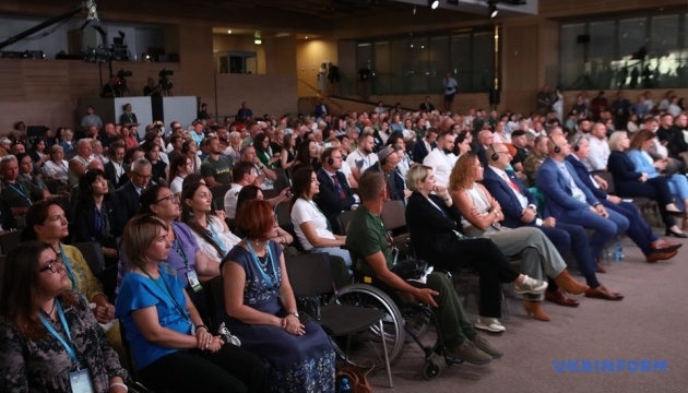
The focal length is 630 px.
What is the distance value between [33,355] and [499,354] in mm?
2514

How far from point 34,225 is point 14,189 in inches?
126

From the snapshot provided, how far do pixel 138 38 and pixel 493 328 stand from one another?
16.0 metres

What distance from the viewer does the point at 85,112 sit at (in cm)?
1498

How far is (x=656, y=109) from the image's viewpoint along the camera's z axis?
14.2 metres

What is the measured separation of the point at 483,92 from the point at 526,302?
15.8 m

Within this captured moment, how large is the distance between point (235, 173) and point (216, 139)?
210 centimetres

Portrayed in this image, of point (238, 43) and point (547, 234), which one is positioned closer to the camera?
point (547, 234)

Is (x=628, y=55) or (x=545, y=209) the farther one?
(x=628, y=55)

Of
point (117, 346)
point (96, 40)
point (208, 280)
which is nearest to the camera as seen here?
point (117, 346)

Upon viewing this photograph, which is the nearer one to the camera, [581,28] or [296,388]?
[296,388]

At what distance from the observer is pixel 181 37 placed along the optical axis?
58.9 ft

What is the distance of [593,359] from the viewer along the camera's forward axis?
3711 millimetres

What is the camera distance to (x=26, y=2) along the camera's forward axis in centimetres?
1460

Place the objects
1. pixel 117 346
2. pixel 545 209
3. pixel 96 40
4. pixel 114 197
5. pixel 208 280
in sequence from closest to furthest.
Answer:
pixel 117 346
pixel 208 280
pixel 114 197
pixel 545 209
pixel 96 40

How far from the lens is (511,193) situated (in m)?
5.07

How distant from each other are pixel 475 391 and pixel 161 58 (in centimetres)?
1626

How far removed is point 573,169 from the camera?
608 cm

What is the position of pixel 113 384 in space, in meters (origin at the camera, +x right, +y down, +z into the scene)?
(-0.87, 0.71, 2.39)

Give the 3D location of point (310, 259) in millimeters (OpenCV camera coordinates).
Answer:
(-188, 355, 3576)

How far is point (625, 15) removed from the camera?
17.2 metres

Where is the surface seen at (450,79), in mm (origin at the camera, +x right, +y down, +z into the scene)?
(3296, -3634, 19594)

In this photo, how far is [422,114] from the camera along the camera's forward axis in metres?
14.5
